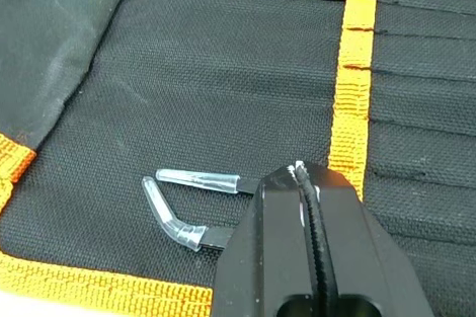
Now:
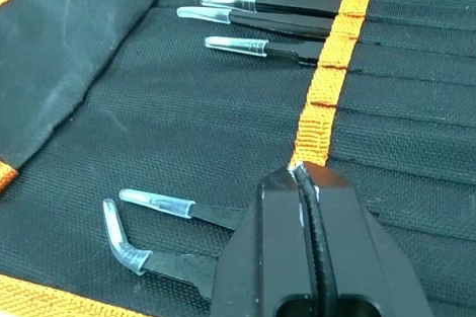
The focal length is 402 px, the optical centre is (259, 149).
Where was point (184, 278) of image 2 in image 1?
hidden
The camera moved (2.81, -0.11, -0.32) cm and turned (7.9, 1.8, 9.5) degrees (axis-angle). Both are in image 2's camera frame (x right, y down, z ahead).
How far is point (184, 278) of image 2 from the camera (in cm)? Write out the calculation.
In image 1: hidden, so can't triangulate
Depth ≈ 10.0 cm
